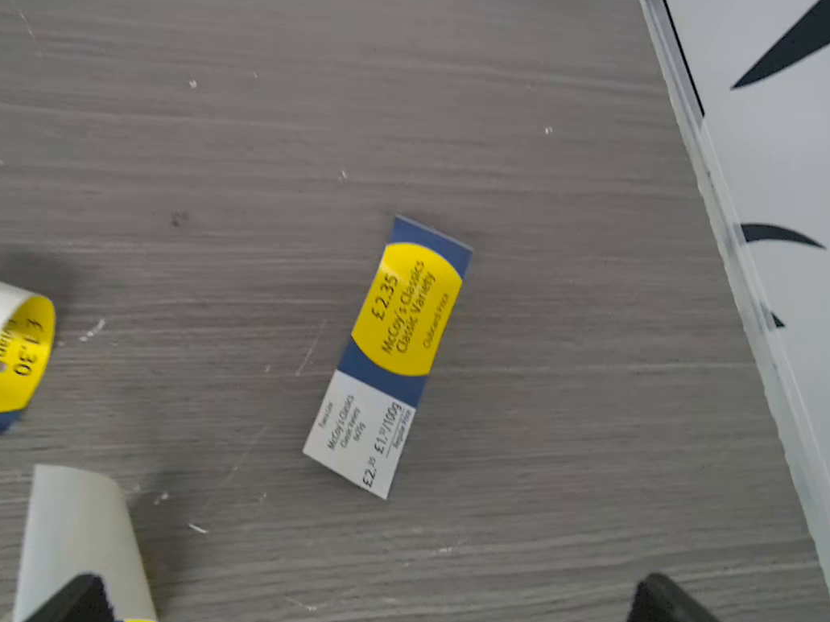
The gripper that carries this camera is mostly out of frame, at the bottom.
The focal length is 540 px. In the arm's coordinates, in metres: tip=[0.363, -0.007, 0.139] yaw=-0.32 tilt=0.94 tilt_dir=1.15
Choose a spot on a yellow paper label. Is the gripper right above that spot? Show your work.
Yellow paper label: pixel (416, 288)
Where the gripper would land: (332, 591)
Error right in the image: about 0.033 m
Error up in the image: about 0.119 m
Image right, in the arm's axes = (cos(yaw), sin(yaw)) = (cos(-0.32), sin(-0.32)) = (0.949, -0.315)
Image up, in the arm's axes = (-sin(yaw), cos(yaw)) = (0.315, 0.949)
Move = error right * image right + error up * image up = 0.033 * (0.949, -0.315) + 0.119 * (0.315, 0.949) = (0.069, 0.103) m
New position = tip + move = (0.363, -0.007) + (0.069, 0.103) = (0.432, 0.096) m
Distance to move = sqrt(0.069^2 + 0.103^2) = 0.124 m
Lined up (within 0.02 m)? 0.124 >= 0.02, so no
